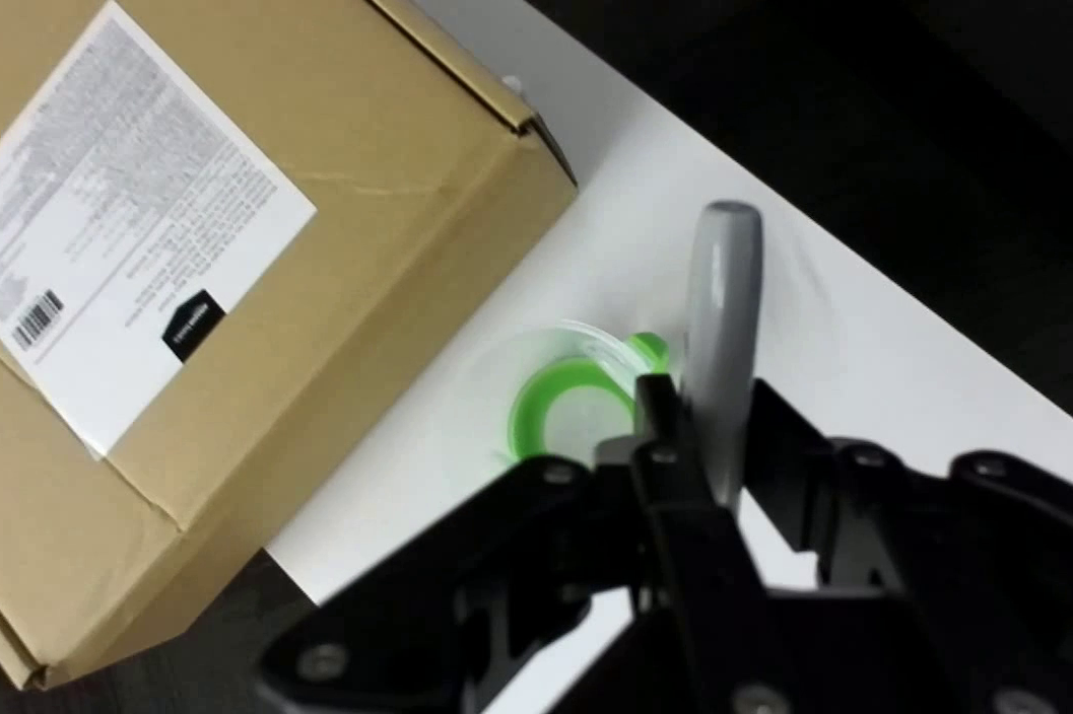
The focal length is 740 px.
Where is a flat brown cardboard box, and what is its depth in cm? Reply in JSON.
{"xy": [358, 277], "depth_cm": 28.6}
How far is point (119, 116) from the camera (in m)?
0.314
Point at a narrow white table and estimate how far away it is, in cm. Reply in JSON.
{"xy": [885, 390], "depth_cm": 32.0}
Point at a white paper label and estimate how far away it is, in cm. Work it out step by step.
Location: (125, 218)
Edges: (5, 345), (214, 104)
Size in pixels = √((214 − 5)² + (345 − 104)²) = 319 px
True size ≈ 13.8 cm
Depth = focal length × true size ÷ size in pixels = 740 × 13.8 ÷ 319 = 32.0 cm
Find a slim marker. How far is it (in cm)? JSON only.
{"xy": [725, 309], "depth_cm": 14.3}
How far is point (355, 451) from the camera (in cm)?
37.0
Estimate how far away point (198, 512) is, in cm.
29.4
